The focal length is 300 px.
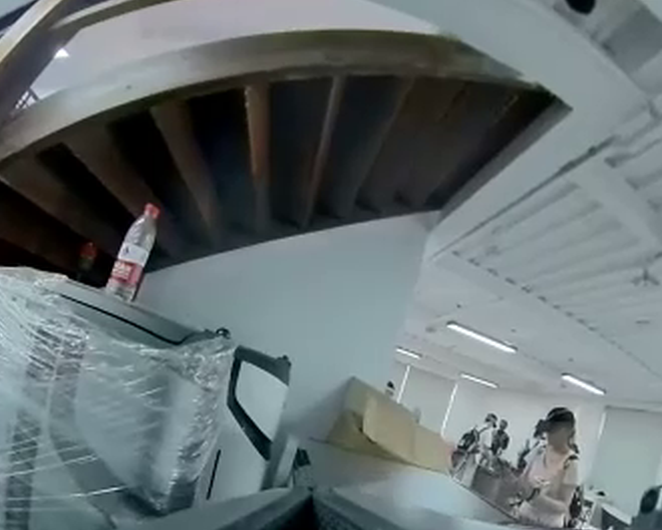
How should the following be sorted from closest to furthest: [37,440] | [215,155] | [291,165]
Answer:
1. [37,440]
2. [215,155]
3. [291,165]

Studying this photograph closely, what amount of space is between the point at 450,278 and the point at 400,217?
4.922 feet

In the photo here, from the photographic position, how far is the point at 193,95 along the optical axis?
0.816m

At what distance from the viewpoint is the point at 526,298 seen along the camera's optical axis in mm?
3166

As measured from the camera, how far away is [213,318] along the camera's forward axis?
178.5cm

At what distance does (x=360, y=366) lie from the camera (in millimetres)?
1935

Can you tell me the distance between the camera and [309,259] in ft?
6.588

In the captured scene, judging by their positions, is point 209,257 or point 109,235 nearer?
point 109,235

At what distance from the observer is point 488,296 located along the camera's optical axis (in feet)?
11.139

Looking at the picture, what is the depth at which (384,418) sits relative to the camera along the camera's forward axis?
4.324 feet

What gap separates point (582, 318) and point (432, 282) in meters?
1.859

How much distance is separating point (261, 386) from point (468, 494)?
960 millimetres

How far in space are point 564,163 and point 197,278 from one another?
2130 millimetres

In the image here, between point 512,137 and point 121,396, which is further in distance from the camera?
point 512,137

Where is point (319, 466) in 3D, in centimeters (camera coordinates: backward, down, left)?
(-66.3, 51.1, 2.1)

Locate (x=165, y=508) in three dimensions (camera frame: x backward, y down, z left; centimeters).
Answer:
(-43.6, 48.6, 34.2)

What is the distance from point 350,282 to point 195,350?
1.550 m

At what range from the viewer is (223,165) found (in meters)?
1.295

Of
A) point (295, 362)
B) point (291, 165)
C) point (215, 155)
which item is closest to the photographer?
point (215, 155)

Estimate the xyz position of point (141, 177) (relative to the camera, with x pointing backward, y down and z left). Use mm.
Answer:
(-1190, -410, 792)

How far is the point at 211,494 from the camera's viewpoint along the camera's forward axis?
102.9 centimetres

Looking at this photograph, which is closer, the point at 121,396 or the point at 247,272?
the point at 121,396

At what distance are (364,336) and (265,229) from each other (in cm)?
94.8
